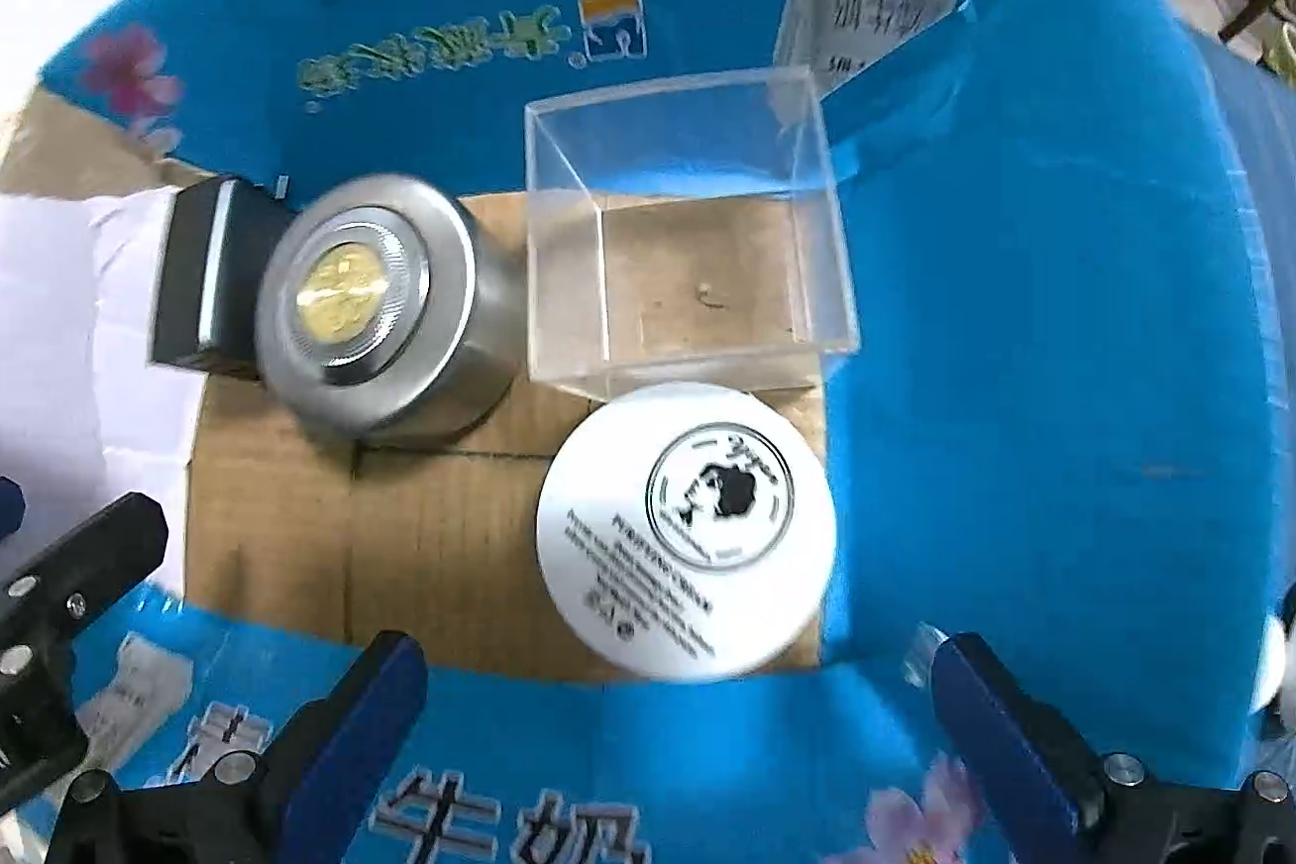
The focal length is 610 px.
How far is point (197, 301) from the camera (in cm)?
13.9
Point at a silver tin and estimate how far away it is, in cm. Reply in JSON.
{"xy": [376, 315], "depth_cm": 13.8}
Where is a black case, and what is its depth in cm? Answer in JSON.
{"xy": [197, 285], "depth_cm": 13.9}
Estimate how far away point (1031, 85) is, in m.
0.09
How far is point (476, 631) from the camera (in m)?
0.18
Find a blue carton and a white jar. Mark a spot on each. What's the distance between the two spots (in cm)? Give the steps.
Blue carton: pixel (1059, 345), depth ≈ 9.7 cm
White jar: pixel (688, 528), depth ≈ 14.9 cm
Offset across the image ≈ 7.9 cm
Depth offset = 14.9 − 9.7 = 5.2 cm
Total distance = √(offset across the image² + depth offset²) = √(7.9² + 5.2²) = 9.5 cm
